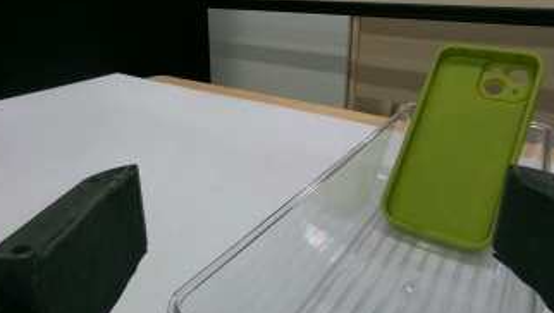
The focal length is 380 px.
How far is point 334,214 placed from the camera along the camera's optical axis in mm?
213

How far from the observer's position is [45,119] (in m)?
0.486

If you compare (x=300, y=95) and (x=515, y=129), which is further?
(x=300, y=95)

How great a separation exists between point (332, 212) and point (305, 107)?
38.9 cm

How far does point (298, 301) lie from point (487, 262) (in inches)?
4.96

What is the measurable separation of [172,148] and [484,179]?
29.4cm

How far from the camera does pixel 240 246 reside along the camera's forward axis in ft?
0.466

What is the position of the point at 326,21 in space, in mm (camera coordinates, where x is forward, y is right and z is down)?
(1498, 198, -545)

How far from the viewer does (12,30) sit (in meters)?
1.267

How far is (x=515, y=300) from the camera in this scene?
0.205 meters

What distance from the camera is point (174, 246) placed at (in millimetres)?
251

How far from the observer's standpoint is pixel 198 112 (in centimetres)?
50.4

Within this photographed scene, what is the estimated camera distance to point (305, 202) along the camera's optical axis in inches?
6.95

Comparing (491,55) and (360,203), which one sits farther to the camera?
(491,55)

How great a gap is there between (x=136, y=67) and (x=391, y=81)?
3.442ft

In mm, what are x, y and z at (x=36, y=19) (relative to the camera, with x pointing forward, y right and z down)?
(1315, -841, -480)

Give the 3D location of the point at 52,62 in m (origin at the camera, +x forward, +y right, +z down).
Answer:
(1.385, -0.828, -0.346)

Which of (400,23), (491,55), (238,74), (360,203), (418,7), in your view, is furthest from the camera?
(238,74)

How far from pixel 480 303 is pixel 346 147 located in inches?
8.59

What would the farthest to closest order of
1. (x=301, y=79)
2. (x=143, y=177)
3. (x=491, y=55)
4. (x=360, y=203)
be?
(x=301, y=79) > (x=143, y=177) > (x=491, y=55) > (x=360, y=203)

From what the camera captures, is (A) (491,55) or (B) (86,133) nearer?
(A) (491,55)

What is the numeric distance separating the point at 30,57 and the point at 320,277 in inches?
58.37

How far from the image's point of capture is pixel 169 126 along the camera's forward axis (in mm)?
461
